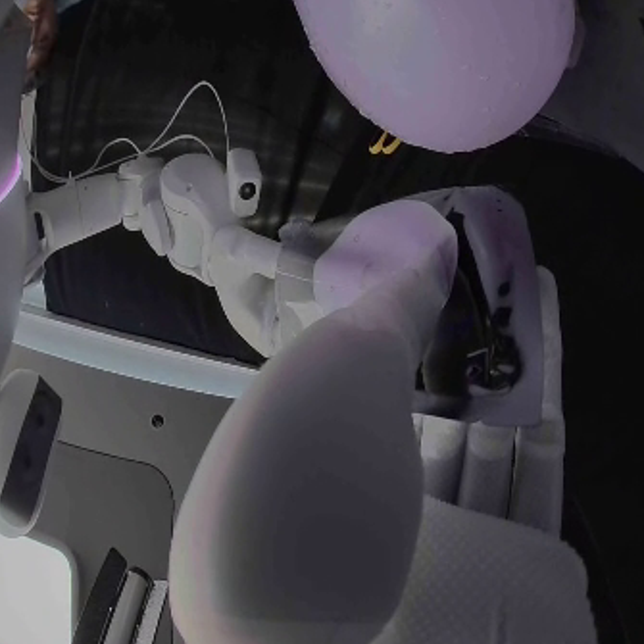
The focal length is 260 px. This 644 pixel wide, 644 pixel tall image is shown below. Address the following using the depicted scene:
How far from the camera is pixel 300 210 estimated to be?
1.234 meters

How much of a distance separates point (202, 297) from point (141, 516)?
100.9cm

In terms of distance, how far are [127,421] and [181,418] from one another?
1.057ft

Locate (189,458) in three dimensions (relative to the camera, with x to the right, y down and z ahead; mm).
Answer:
(-764, 583, 1293)

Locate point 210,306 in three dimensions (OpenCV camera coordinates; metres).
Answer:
(-0.669, -0.085, 1.511)

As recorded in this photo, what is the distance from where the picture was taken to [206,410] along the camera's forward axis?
1492 millimetres

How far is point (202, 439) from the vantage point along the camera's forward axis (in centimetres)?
139.2

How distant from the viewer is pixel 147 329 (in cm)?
149.0

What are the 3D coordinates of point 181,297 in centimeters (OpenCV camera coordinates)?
(-82.3, -13.2, 143.3)

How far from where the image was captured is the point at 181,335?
5.163 ft

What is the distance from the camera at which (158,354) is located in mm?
1510

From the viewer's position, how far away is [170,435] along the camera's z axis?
1305 mm

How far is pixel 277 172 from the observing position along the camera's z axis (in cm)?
111.1

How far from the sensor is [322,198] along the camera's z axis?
1.202 m
